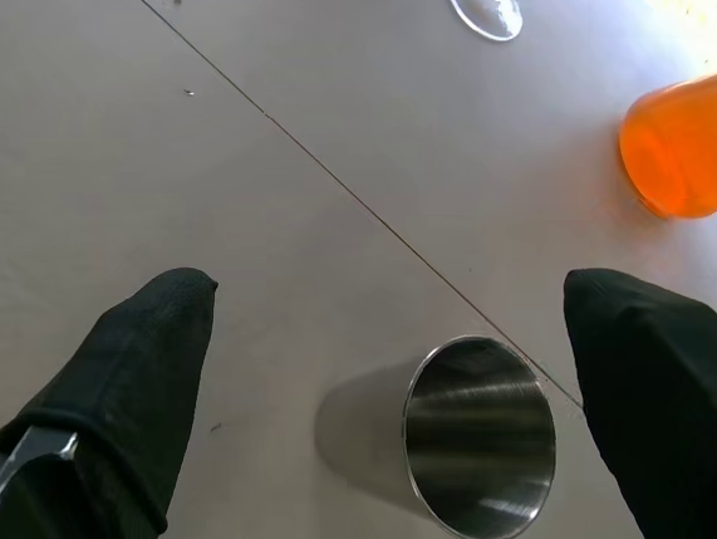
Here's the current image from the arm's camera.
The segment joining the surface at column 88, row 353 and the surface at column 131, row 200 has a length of 0.144 meters.
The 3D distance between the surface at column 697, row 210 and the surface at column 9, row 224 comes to 0.403 meters.
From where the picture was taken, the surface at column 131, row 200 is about 0.191 meters away.
